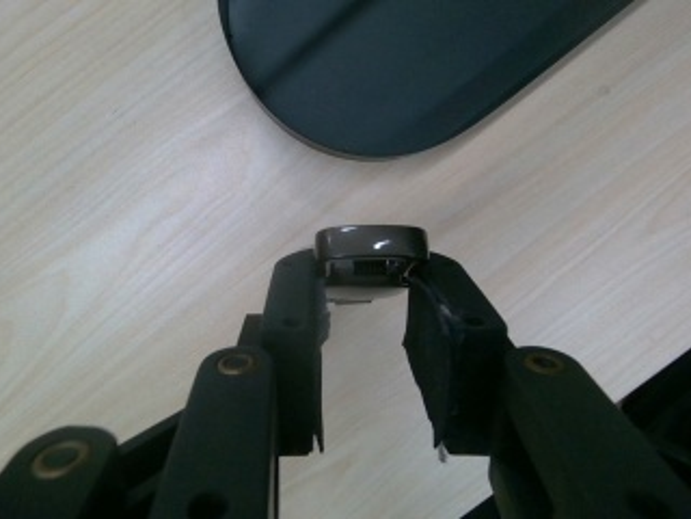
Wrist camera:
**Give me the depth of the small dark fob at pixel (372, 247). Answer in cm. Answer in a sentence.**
In this image, the depth of the small dark fob at pixel (372, 247) is roughly 9.8 cm.

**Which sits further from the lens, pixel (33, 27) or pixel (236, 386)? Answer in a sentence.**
Of pixel (236, 386) and pixel (33, 27), the more distant from the viewpoint is pixel (33, 27).

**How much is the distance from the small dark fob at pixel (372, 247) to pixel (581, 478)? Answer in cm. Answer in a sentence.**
The distance from the small dark fob at pixel (372, 247) to pixel (581, 478) is 5.7 cm.

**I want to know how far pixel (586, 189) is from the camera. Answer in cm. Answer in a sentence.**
In camera coordinates, pixel (586, 189) has a depth of 26.4 cm.

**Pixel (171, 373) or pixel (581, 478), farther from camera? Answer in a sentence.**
Between pixel (171, 373) and pixel (581, 478), the more distant from the lens is pixel (171, 373).

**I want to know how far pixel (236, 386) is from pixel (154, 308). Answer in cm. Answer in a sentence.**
The direct distance between pixel (236, 386) and pixel (154, 308) works out to 20.5 cm.

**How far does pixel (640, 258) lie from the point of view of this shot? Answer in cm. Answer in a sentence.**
The image puts pixel (640, 258) at a depth of 27.1 cm.

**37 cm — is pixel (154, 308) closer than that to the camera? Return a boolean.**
true

